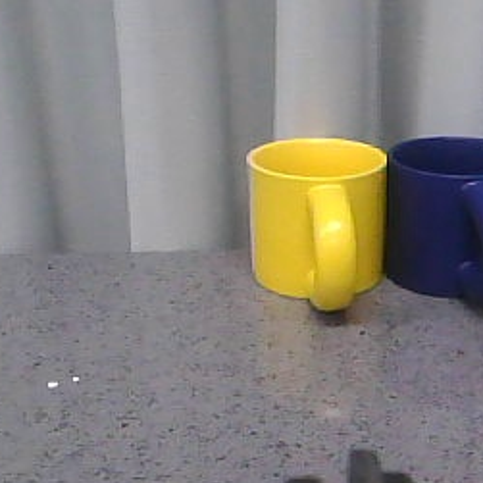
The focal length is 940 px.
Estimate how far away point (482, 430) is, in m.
0.47
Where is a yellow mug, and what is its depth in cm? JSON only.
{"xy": [316, 187], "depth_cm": 56.4}
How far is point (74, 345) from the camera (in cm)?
54.4
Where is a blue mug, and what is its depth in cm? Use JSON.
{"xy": [453, 245], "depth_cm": 58.5}
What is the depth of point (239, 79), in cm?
65.1
